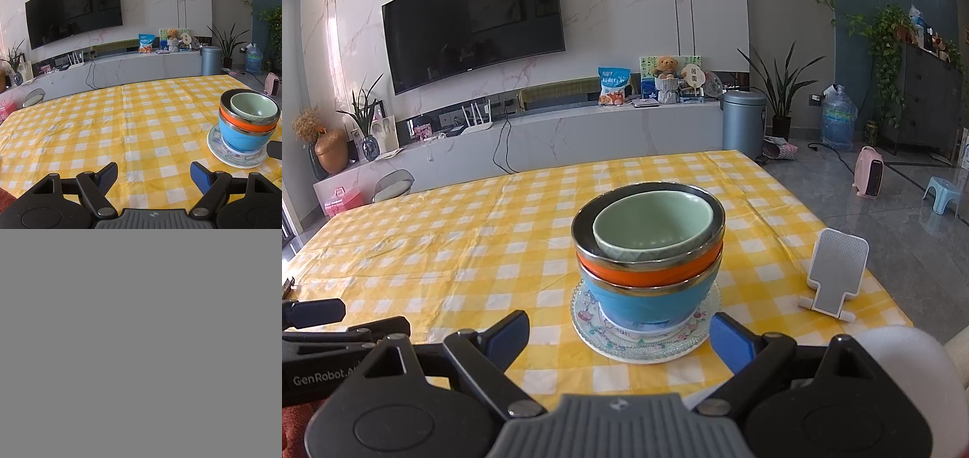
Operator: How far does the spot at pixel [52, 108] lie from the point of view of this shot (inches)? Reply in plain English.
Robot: It's roughly 23.1 inches from the lens.
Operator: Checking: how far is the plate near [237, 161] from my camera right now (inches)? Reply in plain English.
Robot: 10.0 inches, roughly.
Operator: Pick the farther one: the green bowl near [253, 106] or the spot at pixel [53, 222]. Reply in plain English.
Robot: My answer is the green bowl near [253, 106].
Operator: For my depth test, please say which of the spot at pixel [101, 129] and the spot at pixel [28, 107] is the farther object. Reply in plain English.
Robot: Probably the spot at pixel [28, 107].
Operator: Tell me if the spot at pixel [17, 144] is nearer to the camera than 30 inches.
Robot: Yep
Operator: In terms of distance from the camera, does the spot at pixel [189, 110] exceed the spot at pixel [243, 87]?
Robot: Nope
